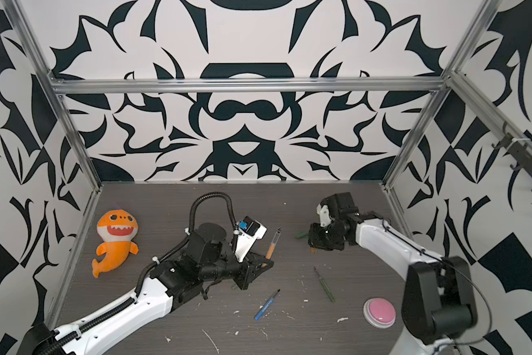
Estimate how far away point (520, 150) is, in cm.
69.6
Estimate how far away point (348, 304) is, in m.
0.924
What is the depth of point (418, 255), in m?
0.539
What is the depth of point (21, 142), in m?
0.852
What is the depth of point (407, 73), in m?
0.958
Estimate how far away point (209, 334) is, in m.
0.861
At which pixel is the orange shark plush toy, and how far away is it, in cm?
(117, 229), 98.9 cm
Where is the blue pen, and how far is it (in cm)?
(263, 310), 90.0 cm
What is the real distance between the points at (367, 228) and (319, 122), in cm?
56.9
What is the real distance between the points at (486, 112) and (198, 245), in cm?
80.8
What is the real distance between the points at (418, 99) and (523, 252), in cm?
56.6
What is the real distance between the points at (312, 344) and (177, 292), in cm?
49.7
